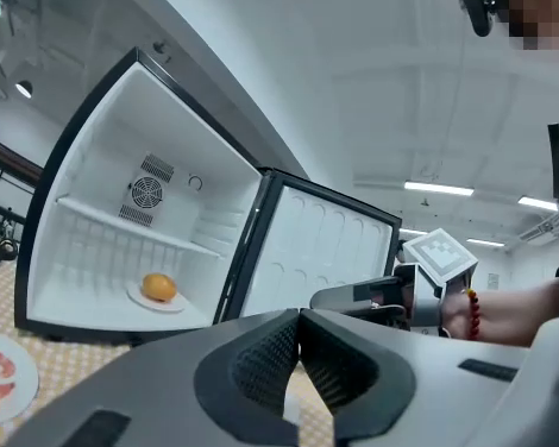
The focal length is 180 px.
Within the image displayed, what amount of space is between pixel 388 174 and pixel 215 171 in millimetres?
4086

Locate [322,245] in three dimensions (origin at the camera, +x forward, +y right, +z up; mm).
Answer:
(462, 114, -59)

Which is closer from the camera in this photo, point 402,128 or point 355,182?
point 402,128

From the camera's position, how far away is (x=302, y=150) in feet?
6.748

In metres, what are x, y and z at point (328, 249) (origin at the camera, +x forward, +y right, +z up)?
(0.462, 0.130, -0.069)

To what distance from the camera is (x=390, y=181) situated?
3665 mm

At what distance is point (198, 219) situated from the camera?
56.3 centimetres

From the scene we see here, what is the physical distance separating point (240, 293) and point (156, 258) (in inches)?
11.39

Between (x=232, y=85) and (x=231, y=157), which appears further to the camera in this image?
(x=232, y=85)

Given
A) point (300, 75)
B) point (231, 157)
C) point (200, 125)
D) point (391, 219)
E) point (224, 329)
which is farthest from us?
point (300, 75)

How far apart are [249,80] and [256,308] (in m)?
1.631

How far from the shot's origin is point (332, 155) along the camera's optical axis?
2.791 m

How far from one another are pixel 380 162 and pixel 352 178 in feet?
2.777

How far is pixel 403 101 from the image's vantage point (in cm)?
197.1

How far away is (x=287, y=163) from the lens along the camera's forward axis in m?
2.118

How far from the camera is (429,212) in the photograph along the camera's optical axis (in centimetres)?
384.6

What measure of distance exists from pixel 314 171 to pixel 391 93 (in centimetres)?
168.3

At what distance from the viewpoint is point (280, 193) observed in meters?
0.461

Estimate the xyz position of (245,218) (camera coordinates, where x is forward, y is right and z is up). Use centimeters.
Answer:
(46.8, -8.9, 1.4)

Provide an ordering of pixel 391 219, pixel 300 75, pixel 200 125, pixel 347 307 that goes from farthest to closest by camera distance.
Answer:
pixel 300 75, pixel 391 219, pixel 200 125, pixel 347 307

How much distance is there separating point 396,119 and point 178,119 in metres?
3.225

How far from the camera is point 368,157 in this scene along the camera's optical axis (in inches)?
130.07

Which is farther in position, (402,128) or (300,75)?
(402,128)
